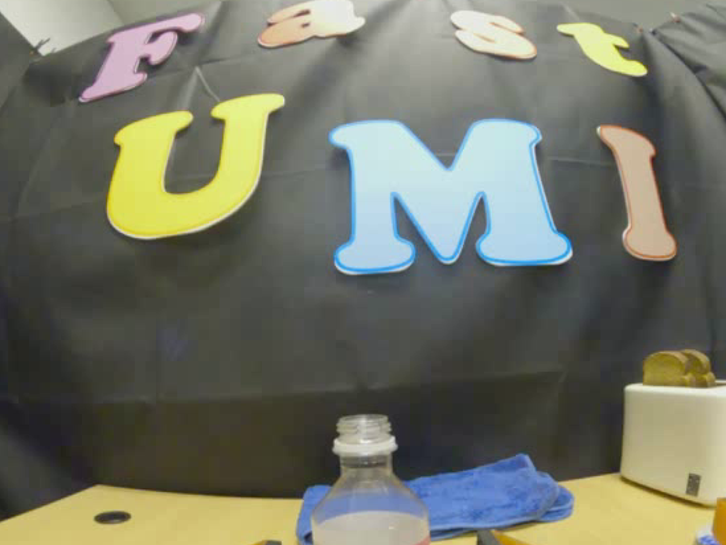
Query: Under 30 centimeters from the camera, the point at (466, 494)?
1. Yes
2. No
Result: 2
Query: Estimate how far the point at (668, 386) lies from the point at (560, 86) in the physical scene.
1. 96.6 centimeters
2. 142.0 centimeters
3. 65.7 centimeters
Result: 3
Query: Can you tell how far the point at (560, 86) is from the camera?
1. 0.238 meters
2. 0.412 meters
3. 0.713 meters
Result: 3
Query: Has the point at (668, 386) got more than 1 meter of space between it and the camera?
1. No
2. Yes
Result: 1
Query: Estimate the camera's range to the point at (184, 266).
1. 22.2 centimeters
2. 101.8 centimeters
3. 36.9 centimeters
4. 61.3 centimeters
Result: 4
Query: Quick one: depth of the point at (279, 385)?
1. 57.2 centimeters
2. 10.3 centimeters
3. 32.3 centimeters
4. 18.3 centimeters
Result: 1
